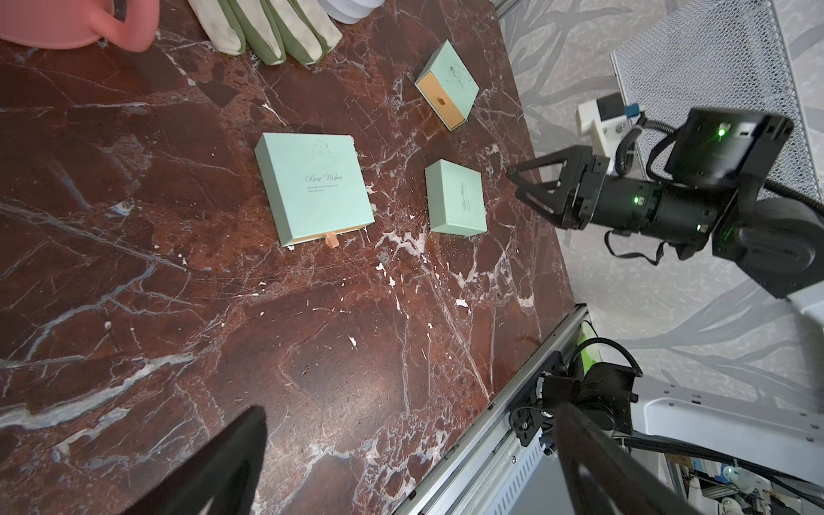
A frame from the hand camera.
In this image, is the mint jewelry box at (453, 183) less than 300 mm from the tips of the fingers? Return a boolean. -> False
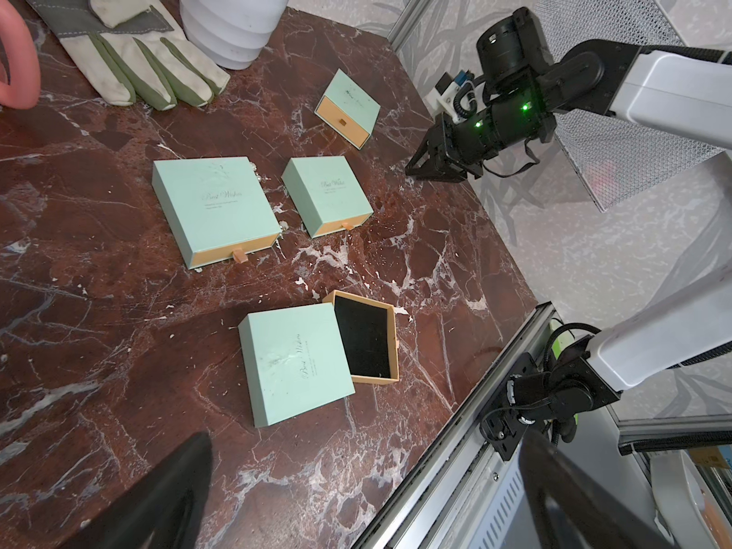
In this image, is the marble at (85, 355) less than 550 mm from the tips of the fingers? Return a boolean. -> True
